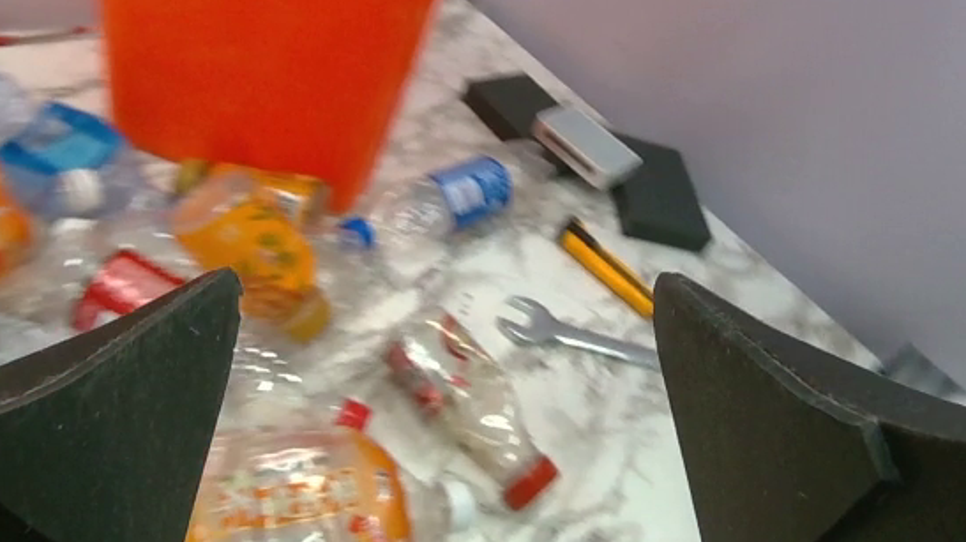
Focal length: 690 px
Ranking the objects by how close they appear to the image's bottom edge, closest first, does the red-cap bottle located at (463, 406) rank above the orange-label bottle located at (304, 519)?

no

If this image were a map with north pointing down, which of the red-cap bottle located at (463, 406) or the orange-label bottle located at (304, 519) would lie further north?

the orange-label bottle

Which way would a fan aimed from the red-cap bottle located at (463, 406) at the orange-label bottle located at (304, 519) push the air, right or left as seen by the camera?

left

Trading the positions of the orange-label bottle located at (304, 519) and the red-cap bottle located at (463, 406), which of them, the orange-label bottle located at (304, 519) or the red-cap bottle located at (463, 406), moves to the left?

the red-cap bottle

